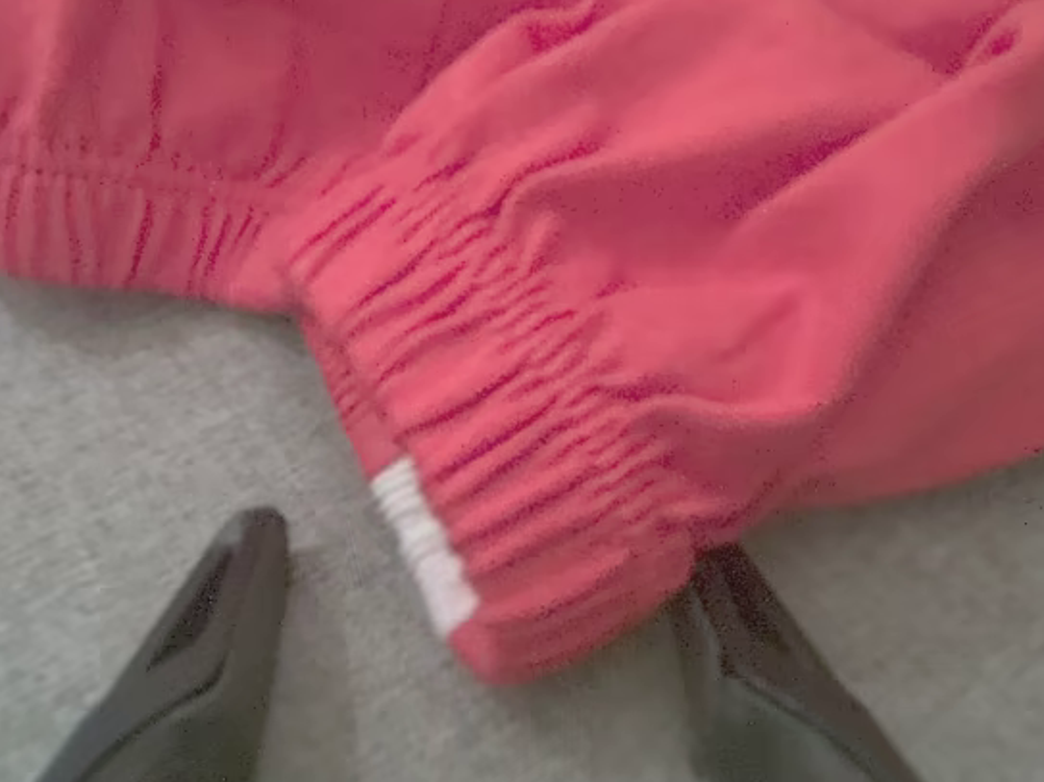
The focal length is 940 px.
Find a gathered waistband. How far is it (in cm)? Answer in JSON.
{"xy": [487, 494], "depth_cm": 8.8}
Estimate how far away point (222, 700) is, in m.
0.079
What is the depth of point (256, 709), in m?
0.085
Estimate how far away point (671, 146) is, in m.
0.095
